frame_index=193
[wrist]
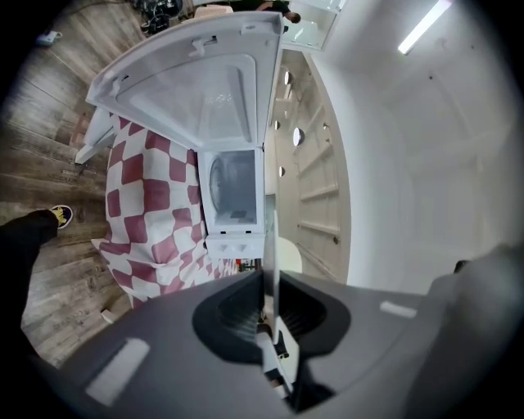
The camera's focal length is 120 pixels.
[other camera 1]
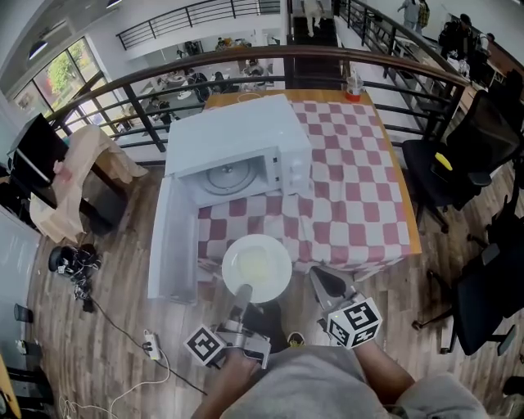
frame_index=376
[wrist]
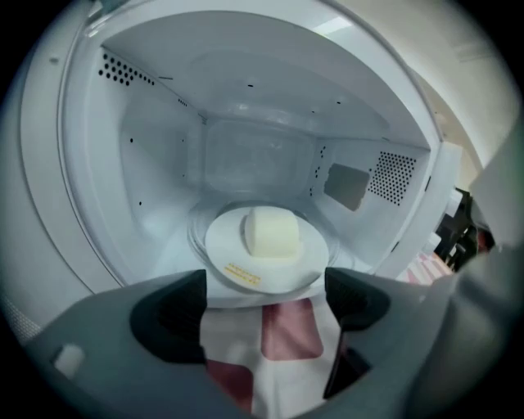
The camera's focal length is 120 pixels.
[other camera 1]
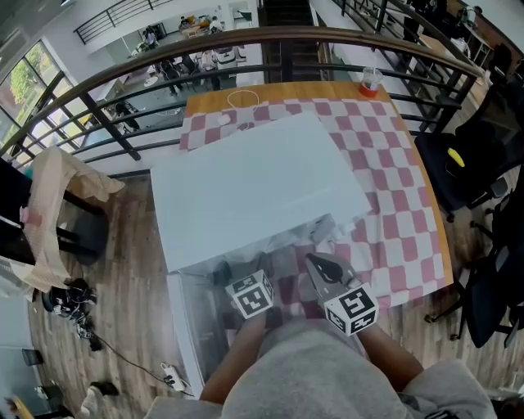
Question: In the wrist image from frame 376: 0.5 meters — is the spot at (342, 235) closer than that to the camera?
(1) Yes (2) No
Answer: 1

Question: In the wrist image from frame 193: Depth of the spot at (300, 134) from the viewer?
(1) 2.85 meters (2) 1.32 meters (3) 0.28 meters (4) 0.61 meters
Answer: 1

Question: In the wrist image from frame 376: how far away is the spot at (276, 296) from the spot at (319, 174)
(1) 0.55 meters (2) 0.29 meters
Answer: 2

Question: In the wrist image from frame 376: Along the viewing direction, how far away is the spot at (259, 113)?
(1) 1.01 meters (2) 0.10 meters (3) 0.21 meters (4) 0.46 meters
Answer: 3

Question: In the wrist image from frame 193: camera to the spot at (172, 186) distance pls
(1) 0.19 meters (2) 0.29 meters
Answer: 2

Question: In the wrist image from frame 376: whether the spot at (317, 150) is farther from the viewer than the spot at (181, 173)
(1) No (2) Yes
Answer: 2

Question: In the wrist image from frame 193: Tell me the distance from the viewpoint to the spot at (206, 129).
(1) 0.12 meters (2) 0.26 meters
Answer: 2

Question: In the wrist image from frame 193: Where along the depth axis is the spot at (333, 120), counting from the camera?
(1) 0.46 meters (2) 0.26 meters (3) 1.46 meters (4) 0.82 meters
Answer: 3

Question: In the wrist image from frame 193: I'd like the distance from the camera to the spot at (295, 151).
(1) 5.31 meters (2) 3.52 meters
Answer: 1

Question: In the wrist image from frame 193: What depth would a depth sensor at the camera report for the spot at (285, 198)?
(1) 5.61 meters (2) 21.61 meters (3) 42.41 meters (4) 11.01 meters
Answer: 1

